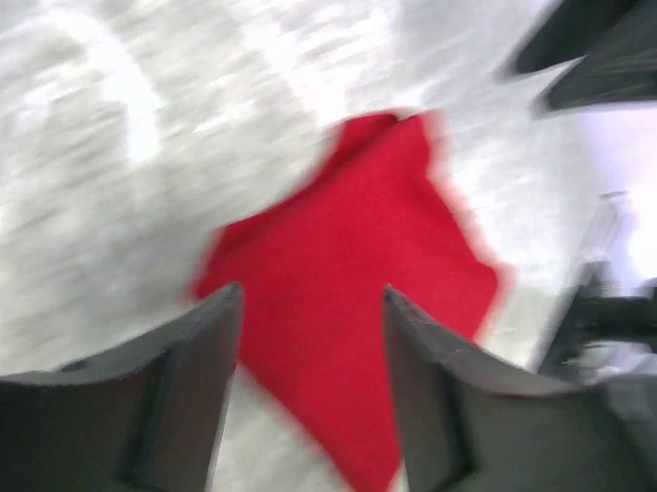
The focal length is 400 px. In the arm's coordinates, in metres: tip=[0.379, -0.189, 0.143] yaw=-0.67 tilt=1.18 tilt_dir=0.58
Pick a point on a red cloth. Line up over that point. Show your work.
Red cloth: pixel (371, 226)
Spot straight below the gripper: (196, 306)
Gap right in the picture: about 0.130 m
Gap up in the picture: about 0.068 m
Picture right, in the arm's axes = (cos(yaw), sin(yaw)) = (cos(-0.67), sin(-0.67)) = (0.784, -0.621)
Picture up, in the arm's axes = (-sin(yaw), cos(yaw)) = (0.621, 0.784)
Move = gap right * picture right + gap up * picture up = 0.130 * (0.784, -0.621) + 0.068 * (0.621, 0.784) = (0.144, -0.027) m
New position = tip + move = (0.379, -0.189) + (0.144, -0.027) = (0.523, -0.216) m
Distance to move = sqrt(0.144^2 + (-0.027)^2) = 0.147 m
Already lined up (within 0.02 m)? 0.147 >= 0.02, so no
